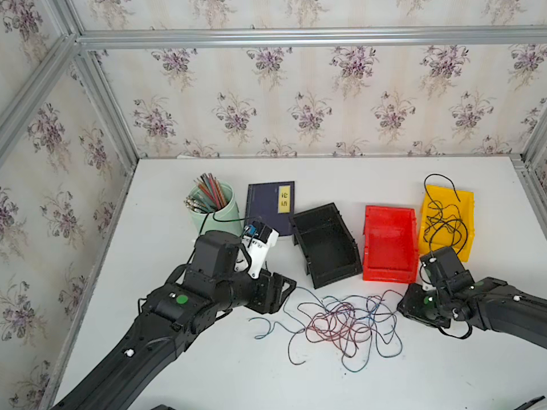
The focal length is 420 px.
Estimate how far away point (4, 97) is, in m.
0.784
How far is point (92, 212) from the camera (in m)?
1.070
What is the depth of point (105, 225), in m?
1.127
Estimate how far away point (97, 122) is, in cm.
109.2
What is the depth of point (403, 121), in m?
1.192
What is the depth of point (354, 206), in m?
1.127
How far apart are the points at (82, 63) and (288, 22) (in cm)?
49.6
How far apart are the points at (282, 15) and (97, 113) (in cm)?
55.0
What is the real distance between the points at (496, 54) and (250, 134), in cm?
68.9
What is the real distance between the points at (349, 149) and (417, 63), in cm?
32.0
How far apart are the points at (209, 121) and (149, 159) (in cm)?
23.3
